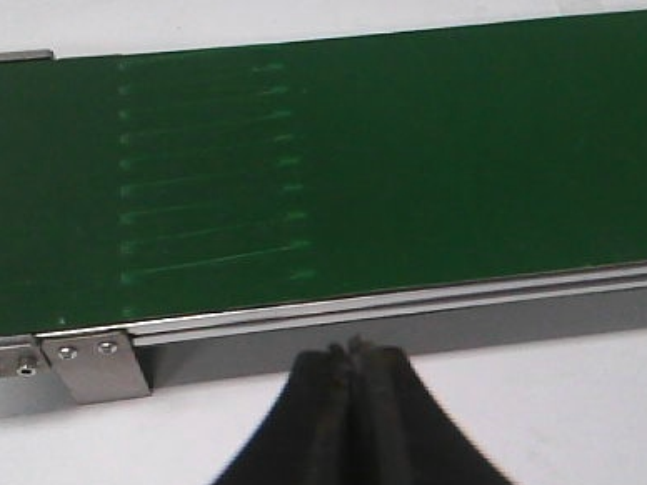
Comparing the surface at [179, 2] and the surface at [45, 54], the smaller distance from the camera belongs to the surface at [45, 54].
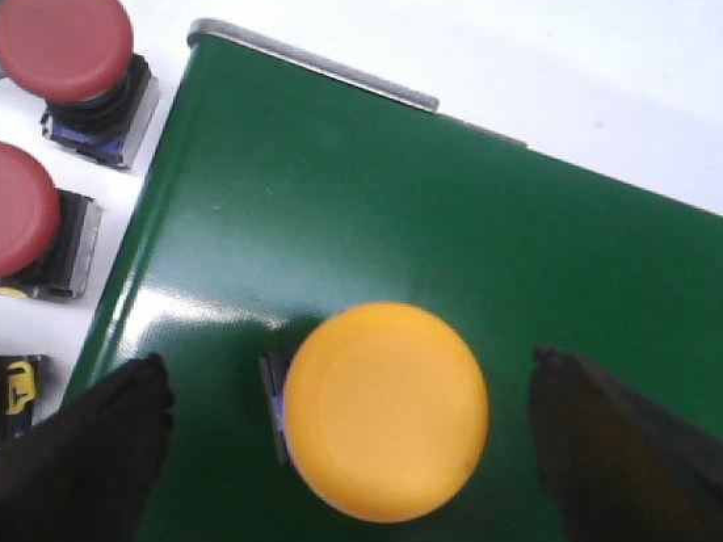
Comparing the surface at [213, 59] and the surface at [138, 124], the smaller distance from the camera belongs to the surface at [213, 59].
